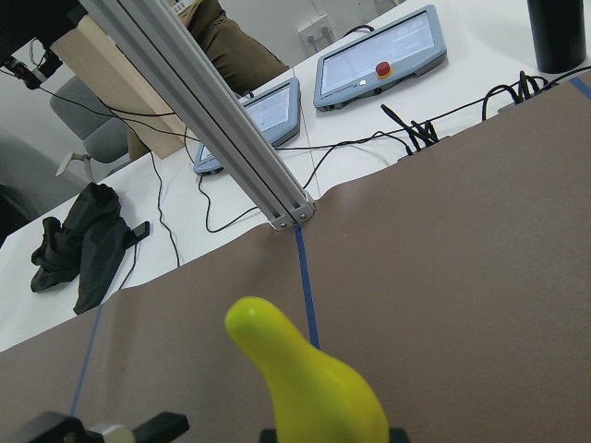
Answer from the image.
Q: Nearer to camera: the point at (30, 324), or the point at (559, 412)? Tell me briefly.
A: The nearer one is the point at (559, 412).
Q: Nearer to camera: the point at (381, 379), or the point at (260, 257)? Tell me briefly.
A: The nearer one is the point at (381, 379).
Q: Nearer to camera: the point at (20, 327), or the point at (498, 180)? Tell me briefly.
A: The nearer one is the point at (498, 180).
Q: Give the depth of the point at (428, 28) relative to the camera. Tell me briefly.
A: 91.6 cm from the camera.
